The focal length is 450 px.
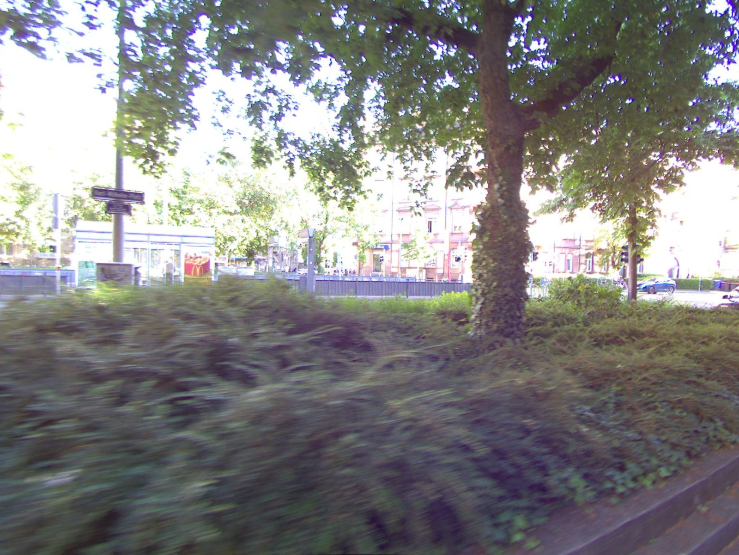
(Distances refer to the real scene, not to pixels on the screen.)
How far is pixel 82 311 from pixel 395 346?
311cm

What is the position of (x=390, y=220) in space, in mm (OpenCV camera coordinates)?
(2527, -6520, 54598)

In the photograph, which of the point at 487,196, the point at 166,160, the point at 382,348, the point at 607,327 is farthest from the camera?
the point at 166,160

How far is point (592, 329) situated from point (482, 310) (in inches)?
93.0

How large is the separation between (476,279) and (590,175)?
7055 mm

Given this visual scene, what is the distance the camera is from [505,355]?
4997 mm

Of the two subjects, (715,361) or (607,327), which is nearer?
(715,361)

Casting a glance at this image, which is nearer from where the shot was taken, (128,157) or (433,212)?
(128,157)

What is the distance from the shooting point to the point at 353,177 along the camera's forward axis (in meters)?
11.5

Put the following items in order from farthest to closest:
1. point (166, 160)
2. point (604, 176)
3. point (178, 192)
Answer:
1. point (178, 192)
2. point (604, 176)
3. point (166, 160)

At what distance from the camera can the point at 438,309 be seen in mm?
8463

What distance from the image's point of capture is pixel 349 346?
4.64m

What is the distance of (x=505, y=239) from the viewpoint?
587 centimetres

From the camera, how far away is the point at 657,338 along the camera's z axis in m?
6.25

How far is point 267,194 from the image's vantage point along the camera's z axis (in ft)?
136

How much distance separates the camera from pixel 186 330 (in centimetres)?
302

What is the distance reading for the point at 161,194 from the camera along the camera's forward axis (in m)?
38.5

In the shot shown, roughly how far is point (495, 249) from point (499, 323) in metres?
0.90

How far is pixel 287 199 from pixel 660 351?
3337 cm

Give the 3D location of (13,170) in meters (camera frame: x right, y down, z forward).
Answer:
(-27.69, -7.97, 34.75)

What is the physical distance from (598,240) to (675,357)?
57.7 m

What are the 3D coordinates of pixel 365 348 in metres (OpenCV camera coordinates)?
(-0.04, 0.74, 4.94)

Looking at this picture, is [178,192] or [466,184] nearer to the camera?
[466,184]
